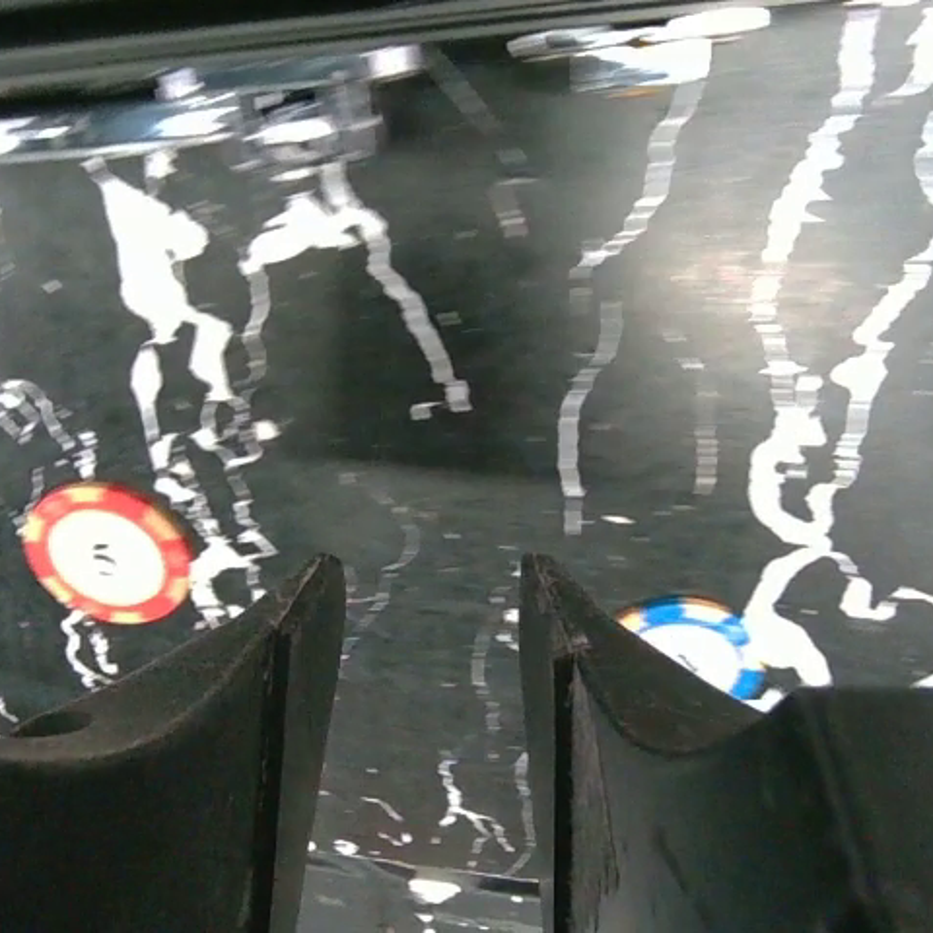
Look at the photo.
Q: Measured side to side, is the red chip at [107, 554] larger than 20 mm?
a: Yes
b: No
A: a
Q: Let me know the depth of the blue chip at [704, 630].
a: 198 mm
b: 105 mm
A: a
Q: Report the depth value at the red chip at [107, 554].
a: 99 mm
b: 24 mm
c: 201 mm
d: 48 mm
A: c
